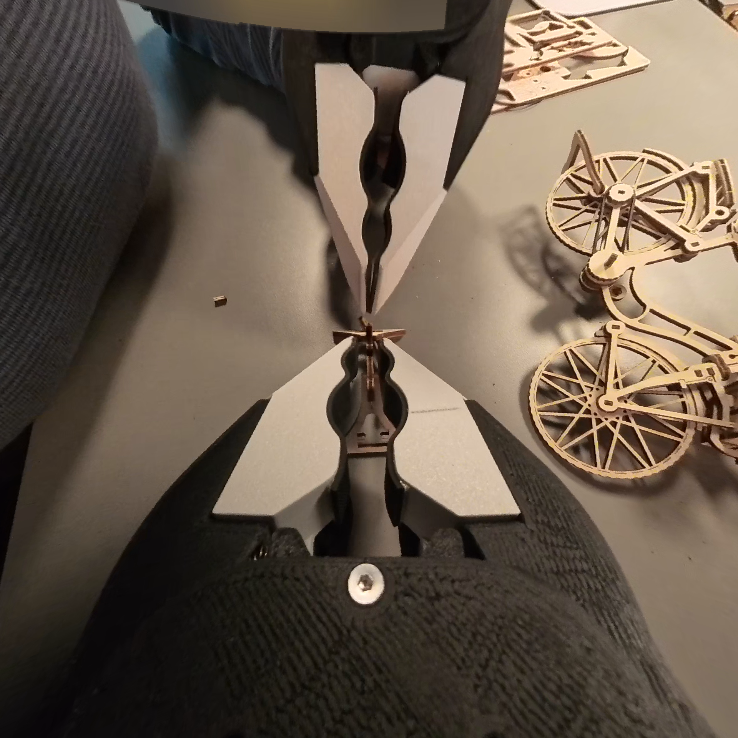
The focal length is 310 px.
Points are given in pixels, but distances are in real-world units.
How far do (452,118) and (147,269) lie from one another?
7.38 inches

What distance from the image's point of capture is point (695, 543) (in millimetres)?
133

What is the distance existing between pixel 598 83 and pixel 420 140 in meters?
0.258

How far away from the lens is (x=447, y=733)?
37 mm

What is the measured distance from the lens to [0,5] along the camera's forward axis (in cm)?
10.8

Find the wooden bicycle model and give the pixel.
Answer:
(639, 311)

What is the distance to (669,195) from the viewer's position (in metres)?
0.210

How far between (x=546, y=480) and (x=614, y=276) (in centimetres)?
13.3

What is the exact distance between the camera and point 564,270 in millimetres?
189

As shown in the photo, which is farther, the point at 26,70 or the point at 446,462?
the point at 26,70

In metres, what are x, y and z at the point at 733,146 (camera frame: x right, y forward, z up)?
(0.272, 0.231, 0.166)

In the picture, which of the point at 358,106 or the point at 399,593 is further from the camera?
the point at 358,106

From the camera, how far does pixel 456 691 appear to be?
0.040m

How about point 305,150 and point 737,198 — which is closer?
point 305,150

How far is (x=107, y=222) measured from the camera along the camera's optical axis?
0.539ft

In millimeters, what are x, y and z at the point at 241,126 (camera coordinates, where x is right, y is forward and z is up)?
(-100, 243, 190)

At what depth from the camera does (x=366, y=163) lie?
0.163 metres

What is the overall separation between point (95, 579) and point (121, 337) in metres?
0.117
